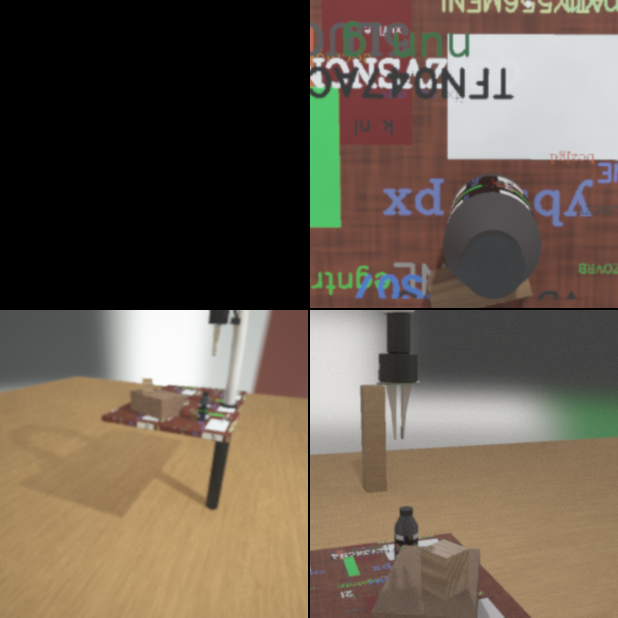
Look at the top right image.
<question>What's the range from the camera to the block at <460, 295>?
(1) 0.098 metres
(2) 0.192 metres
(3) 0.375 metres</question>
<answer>3</answer>
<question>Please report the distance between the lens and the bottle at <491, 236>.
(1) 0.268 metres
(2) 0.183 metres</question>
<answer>1</answer>
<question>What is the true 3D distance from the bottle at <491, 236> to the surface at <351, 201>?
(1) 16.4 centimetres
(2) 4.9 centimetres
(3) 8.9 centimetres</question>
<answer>1</answer>
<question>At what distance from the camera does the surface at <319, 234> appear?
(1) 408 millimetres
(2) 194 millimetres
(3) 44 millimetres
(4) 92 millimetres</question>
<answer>1</answer>
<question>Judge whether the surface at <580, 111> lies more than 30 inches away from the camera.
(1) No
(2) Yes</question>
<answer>1</answer>
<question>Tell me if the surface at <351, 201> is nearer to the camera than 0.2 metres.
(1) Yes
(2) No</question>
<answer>2</answer>
